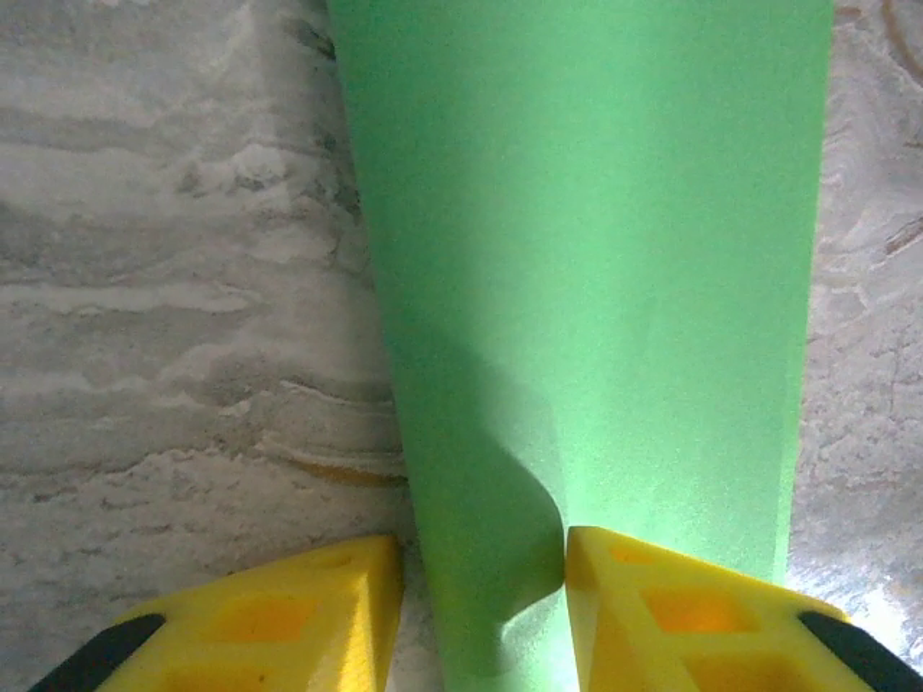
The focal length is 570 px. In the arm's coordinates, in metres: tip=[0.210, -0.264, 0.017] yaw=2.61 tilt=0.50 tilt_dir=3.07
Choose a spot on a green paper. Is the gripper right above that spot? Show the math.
Green paper: pixel (592, 172)
Going straight down, the gripper lands at: (476, 559)
Gap right in the image ≈ 0.017 m
Gap up in the image ≈ 0.061 m
Image right, in the arm's axes = (cos(yaw), sin(yaw)) = (cos(2.61), sin(2.61)) = (-0.862, 0.507)
Image up, in the arm's axes = (-sin(yaw), cos(yaw)) = (-0.507, -0.862)
Move = gap right × image right + gap up × image up = 0.017 × (-0.862, 0.507) + 0.061 × (-0.507, -0.862) = (-0.046, -0.044) m
Target = tip + move = (0.210, -0.264) + (-0.046, -0.044) = (0.164, -0.308) m
Length of the move = √((-0.046)² + (-0.044)²) = 0.064 m
Lined up (within 0.02 m)? 0.064 ≥ 0.02, so no
